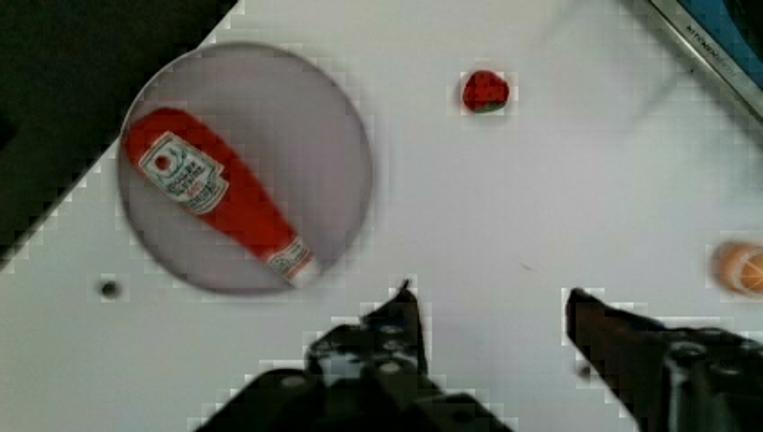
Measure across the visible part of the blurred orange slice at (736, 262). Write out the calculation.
Physical size ≈ 5.3 cm
Endpoints: (736, 240), (736, 292)
Apparent size = 292 - 240 = 52 px
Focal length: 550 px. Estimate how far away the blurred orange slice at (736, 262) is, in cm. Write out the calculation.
Depth = focal length × physical size / apparent size = 550 × 5.3 / 52 = 56.1 cm
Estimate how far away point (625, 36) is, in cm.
56.4
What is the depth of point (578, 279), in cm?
56.0
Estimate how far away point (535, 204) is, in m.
0.560
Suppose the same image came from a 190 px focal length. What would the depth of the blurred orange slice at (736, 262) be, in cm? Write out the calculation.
Depth = focal length × physical size / apparent size = 190 × 5.3 / 52 = 19.4 cm
